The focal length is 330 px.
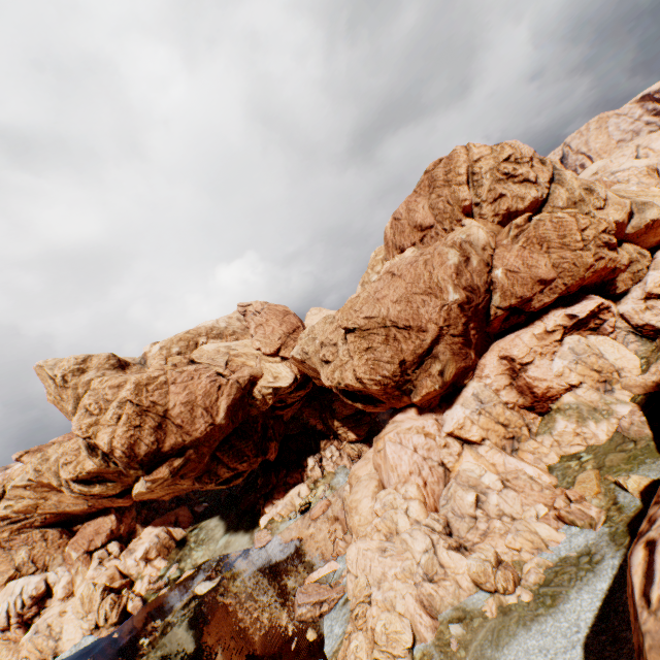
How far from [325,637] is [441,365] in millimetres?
26615

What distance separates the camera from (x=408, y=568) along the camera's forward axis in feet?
81.9

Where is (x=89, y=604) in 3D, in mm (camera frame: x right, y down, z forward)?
(-39905, 45544, 54688)

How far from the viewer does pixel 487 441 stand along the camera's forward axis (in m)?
34.1

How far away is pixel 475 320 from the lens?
3712cm

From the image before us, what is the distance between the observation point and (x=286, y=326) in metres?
65.8

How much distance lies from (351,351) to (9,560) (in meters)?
84.5

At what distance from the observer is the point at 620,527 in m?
21.9

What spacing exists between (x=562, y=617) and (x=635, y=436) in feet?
58.6

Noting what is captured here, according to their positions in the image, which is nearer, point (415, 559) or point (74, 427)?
point (415, 559)

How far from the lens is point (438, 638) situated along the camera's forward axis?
2172cm

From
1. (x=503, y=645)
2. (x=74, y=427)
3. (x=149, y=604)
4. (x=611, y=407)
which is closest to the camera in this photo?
(x=503, y=645)

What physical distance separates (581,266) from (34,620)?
10531cm

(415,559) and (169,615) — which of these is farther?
(169,615)

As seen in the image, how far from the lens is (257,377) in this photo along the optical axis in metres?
58.3

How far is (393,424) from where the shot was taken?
37.6 meters

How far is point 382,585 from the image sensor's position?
82.5ft

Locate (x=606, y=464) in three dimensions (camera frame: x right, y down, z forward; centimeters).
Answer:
(2351, 1143, 2802)

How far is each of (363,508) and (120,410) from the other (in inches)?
1443

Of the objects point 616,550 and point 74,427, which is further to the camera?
point 74,427

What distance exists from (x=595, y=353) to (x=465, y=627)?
29.2m

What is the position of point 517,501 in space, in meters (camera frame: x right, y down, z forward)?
(15.80, 14.50, 27.86)

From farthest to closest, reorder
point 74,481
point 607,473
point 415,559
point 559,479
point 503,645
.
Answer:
1. point 74,481
2. point 559,479
3. point 607,473
4. point 415,559
5. point 503,645
